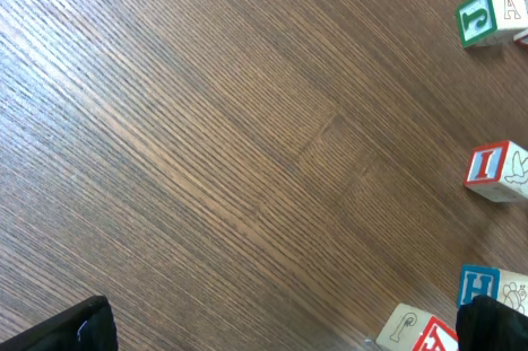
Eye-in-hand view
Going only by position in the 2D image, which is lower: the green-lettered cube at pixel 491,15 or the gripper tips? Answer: The gripper tips.
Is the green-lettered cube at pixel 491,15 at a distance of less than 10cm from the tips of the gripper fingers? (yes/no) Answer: No.
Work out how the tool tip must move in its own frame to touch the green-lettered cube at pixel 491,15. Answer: 13.0cm right / 6.9cm up / 19.3cm forward.
